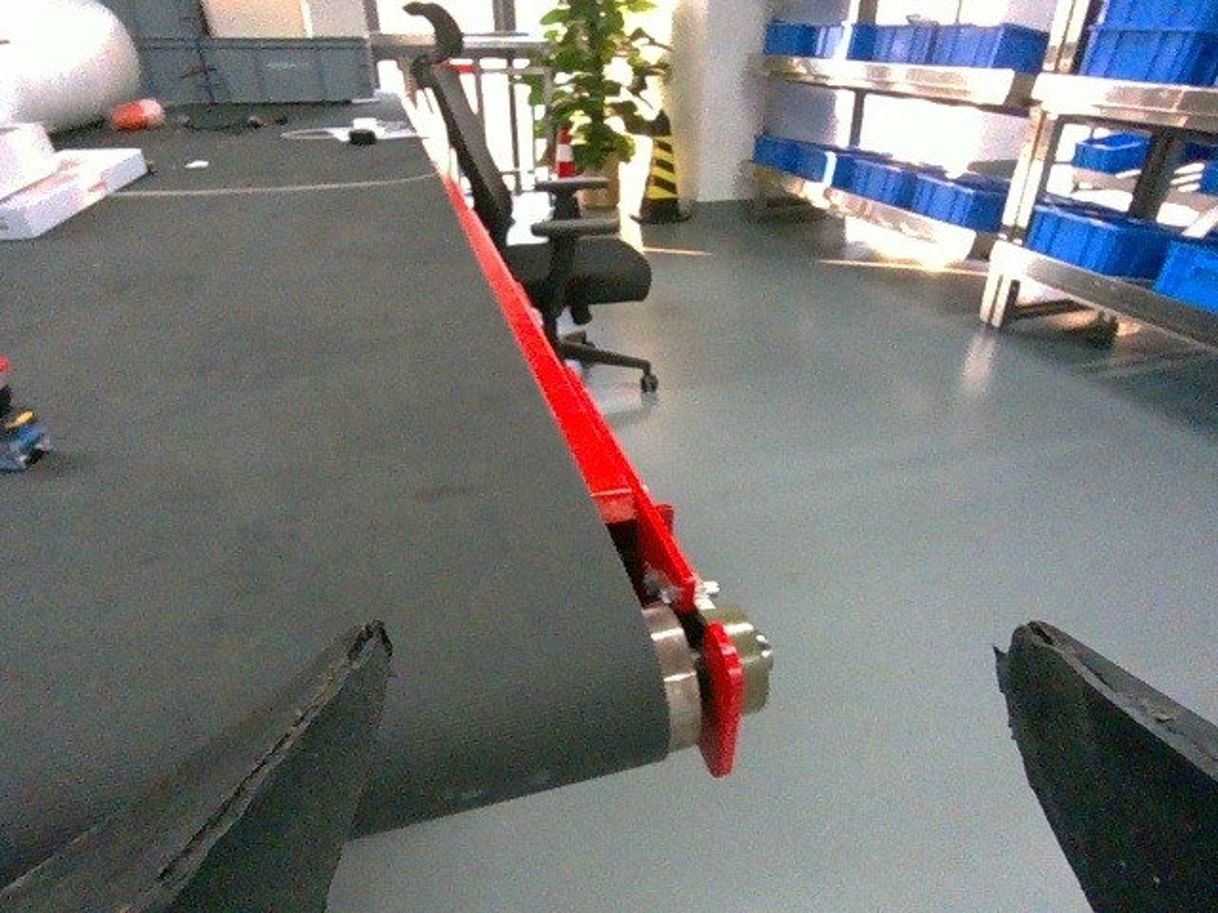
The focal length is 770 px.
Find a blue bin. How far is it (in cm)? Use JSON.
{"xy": [1190, 271], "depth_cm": 224.2}
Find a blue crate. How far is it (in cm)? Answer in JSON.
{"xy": [1144, 56], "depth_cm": 230.2}
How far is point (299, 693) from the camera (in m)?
0.083
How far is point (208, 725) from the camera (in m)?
0.370
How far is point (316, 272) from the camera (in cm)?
99.5
